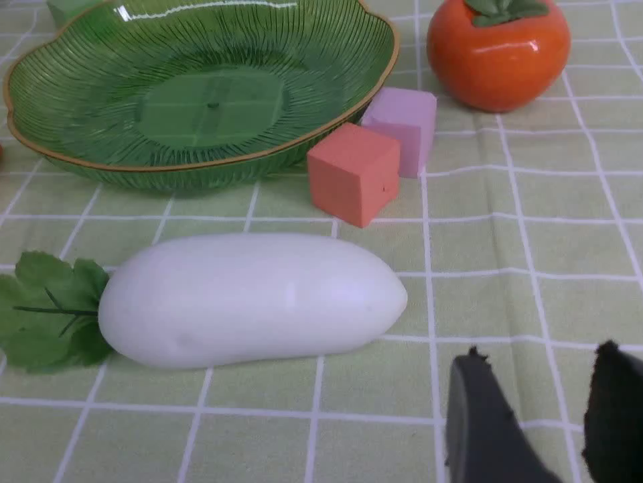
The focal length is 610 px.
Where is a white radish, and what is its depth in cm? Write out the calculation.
Position in the image: (233, 297)
Edges: (98, 313), (399, 280)
Span in the image = √((399 - 98)² + (313 - 280)²) = 303 px
Real span ≈ 12.5 cm
Depth = focal length × real span / span in the image = 610 × 12.5 / 303 = 25.2 cm
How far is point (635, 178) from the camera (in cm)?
33.0
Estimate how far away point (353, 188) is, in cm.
30.6
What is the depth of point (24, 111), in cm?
37.8
